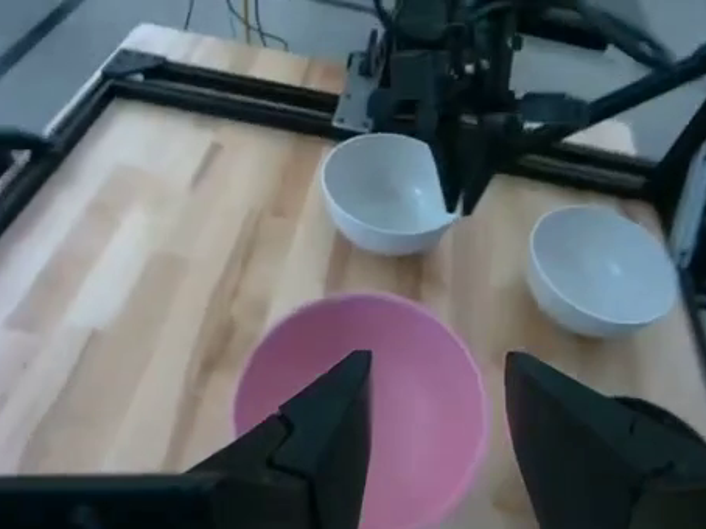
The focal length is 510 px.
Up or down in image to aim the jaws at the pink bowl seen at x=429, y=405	down
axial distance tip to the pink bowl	7.8 inches
